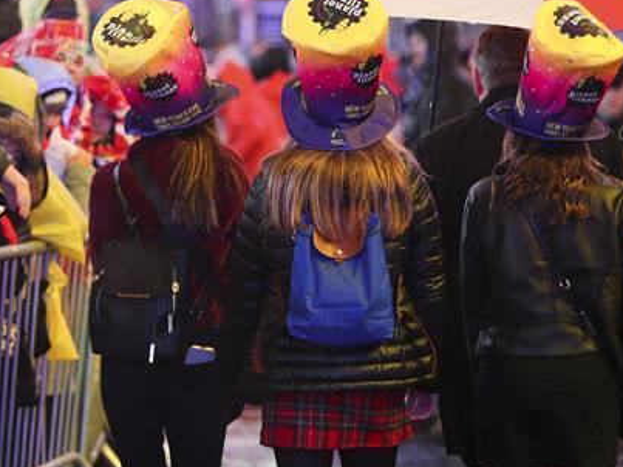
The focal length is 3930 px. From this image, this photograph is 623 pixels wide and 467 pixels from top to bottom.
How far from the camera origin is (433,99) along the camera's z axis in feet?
45.6

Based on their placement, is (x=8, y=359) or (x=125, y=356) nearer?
(x=125, y=356)

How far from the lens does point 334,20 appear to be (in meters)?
11.4

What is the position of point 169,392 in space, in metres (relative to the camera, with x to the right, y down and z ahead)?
(-0.45, 0.50, 12.47)

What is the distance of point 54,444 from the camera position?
16.8 meters

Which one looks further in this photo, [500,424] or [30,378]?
[30,378]

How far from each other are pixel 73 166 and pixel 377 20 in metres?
6.97

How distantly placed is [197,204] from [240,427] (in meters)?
11.6

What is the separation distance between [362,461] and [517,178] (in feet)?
3.14

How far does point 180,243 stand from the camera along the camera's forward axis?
12.3 meters

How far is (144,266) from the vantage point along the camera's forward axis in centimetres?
1230

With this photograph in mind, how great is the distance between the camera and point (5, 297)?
15.1 m

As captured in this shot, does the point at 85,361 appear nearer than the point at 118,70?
No

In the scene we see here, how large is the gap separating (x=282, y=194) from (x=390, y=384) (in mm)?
642

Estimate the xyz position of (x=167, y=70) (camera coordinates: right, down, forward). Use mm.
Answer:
(-444, -504, 12136)

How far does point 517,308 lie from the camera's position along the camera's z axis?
37.6 ft

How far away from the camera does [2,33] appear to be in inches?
789

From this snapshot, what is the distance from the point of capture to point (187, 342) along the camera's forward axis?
40.2 ft

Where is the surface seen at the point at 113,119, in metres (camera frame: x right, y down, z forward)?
(-1.04, -0.60, 20.66)

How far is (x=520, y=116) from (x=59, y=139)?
688cm

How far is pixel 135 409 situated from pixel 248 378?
850mm
